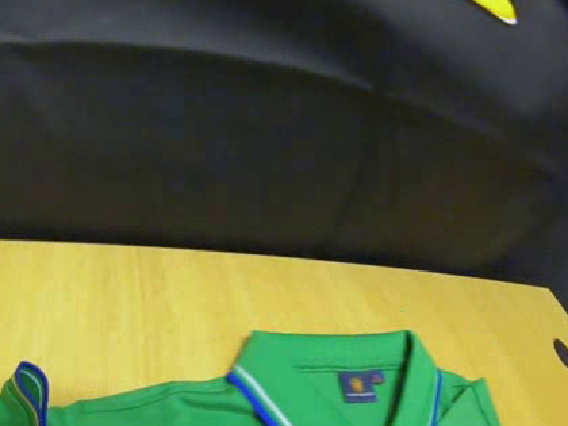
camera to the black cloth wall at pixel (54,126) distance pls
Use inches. 10.4 inches.
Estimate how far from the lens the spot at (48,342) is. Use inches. 8.2 inches.
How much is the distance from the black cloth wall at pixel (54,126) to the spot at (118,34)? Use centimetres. 8.7 centimetres.
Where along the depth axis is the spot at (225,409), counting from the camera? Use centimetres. 21.6 centimetres.
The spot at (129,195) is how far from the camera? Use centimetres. 31.0 centimetres.
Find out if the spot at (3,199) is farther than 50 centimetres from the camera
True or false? False.
